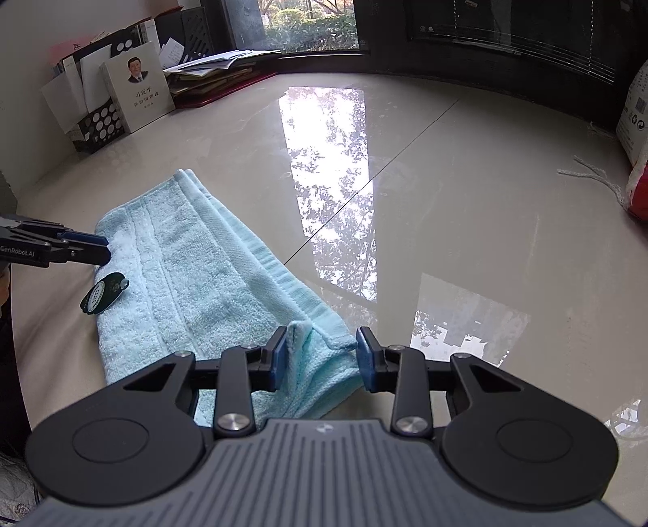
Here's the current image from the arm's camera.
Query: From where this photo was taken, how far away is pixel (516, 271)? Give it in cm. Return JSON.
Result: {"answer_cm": 18.3}
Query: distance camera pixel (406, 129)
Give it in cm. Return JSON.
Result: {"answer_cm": 36.9}
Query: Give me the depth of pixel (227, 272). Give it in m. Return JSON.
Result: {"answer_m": 0.189}
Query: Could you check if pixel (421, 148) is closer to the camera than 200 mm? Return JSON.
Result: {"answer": false}
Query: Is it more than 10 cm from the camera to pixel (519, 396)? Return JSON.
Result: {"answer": false}
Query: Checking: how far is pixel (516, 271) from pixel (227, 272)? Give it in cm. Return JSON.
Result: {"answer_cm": 19.8}
